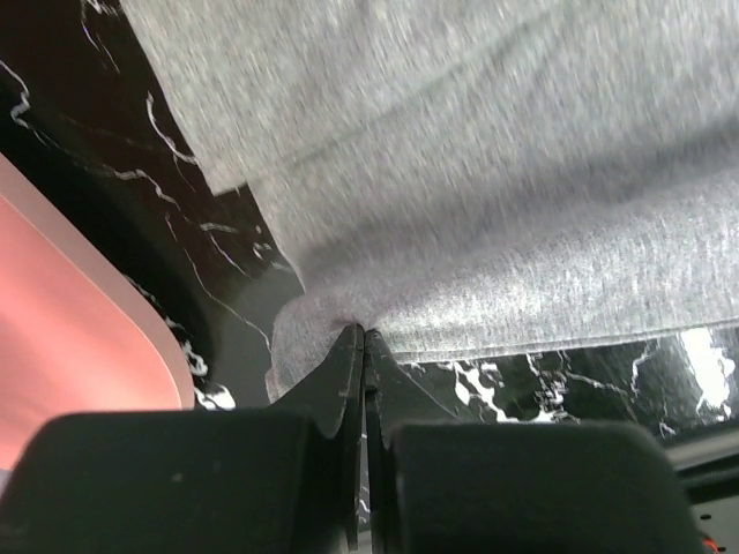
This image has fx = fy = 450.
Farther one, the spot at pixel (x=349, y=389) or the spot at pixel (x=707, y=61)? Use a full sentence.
Of the spot at pixel (x=349, y=389) and the spot at pixel (x=707, y=61), the more remote from the camera is the spot at pixel (x=707, y=61).
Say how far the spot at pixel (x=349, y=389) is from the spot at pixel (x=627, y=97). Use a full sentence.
In the real scene, the spot at pixel (x=349, y=389) and the spot at pixel (x=627, y=97) are separated by 14.6 cm, point to point.
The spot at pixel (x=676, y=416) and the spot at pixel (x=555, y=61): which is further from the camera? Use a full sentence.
Of the spot at pixel (x=676, y=416) and the spot at pixel (x=555, y=61), the one sitting further away is the spot at pixel (x=676, y=416).
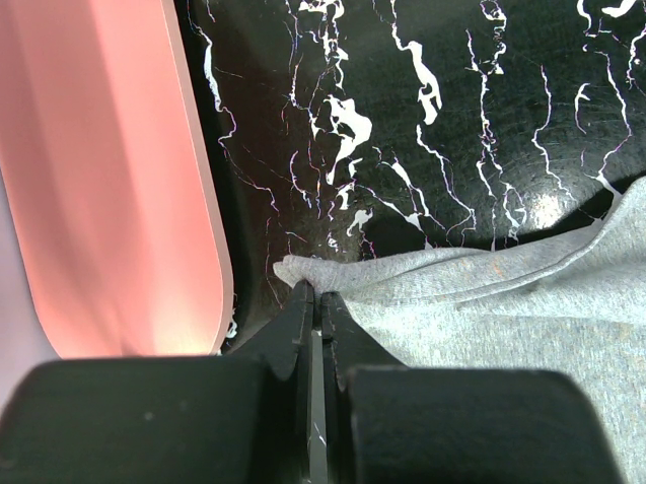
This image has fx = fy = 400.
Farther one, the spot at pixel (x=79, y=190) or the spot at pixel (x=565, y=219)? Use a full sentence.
Of the spot at pixel (x=79, y=190) and the spot at pixel (x=565, y=219), the more remote from the camera is the spot at pixel (x=79, y=190).
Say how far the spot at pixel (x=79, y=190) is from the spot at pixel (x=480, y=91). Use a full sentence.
In the real scene, the spot at pixel (x=79, y=190) and the spot at pixel (x=480, y=91) are separated by 28.8 cm, point to point.
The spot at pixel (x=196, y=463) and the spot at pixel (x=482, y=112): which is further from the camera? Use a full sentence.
Of the spot at pixel (x=196, y=463) and the spot at pixel (x=482, y=112), the one sitting further away is the spot at pixel (x=482, y=112).
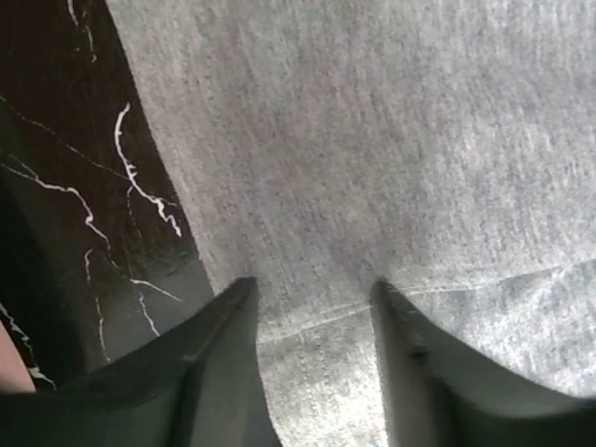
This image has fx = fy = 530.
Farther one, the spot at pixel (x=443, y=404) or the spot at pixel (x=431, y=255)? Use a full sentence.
Of the spot at pixel (x=443, y=404) and the spot at pixel (x=431, y=255), the more remote from the camera is the spot at pixel (x=431, y=255).
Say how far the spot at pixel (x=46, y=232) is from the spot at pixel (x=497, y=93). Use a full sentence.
In the real scene, the spot at pixel (x=46, y=232) and the spot at pixel (x=497, y=93) are separated by 13.9 cm, point to point.
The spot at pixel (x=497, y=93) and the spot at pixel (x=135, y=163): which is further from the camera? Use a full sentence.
Of the spot at pixel (x=497, y=93) and the spot at pixel (x=135, y=163), the one sitting further away is the spot at pixel (x=135, y=163).
